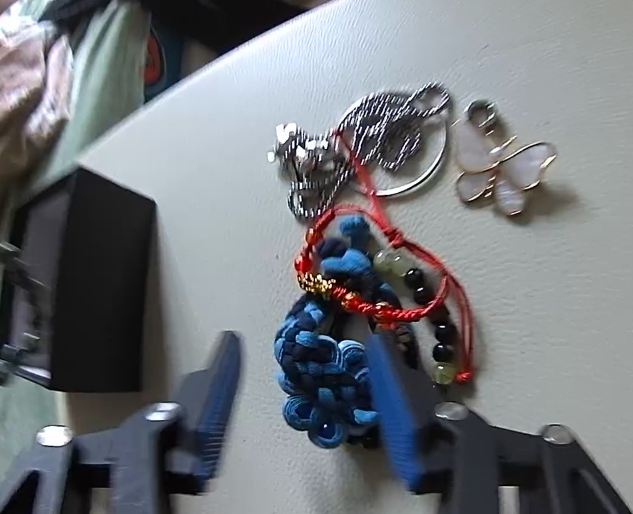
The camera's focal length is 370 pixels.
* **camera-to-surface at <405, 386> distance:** 8cm
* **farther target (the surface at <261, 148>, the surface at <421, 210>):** The surface at <261, 148>
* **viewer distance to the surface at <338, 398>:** 11cm
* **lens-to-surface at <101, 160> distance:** 25cm
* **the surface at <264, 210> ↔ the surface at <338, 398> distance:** 9cm
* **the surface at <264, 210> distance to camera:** 17cm
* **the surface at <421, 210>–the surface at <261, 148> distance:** 9cm
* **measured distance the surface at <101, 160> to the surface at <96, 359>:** 17cm
